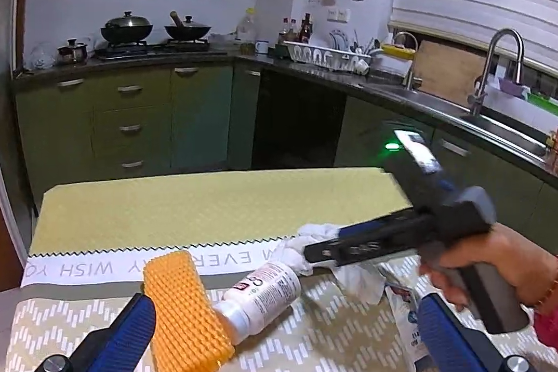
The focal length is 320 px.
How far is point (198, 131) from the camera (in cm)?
182.3
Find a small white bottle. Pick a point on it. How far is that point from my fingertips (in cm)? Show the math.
Where the fingertips would meet: at (285, 292), depth ≈ 13.1 cm
Small white bottle: at (261, 296), depth ≈ 26.0 cm
Ahead = object depth − fingertip depth = 26.0 − 13.1 = 12.9 cm
Right of the fingertips ≈ -2.1 cm
Down from the fingertips ≈ 3.8 cm
Straight-line distance = √(ahead² + right² + down²) = √(12.9² + (-2.1)² + 3.8²) = 13.6 cm
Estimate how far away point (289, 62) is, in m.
1.62
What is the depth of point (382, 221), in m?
0.24
